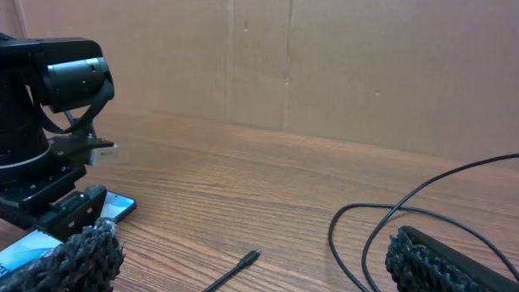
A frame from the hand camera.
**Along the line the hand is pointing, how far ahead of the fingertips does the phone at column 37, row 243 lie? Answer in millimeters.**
Roughly 154 millimeters ahead of the tips.

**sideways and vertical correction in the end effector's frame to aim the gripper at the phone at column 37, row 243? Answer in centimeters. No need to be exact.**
Move 25 centimeters left and 16 centimeters down.

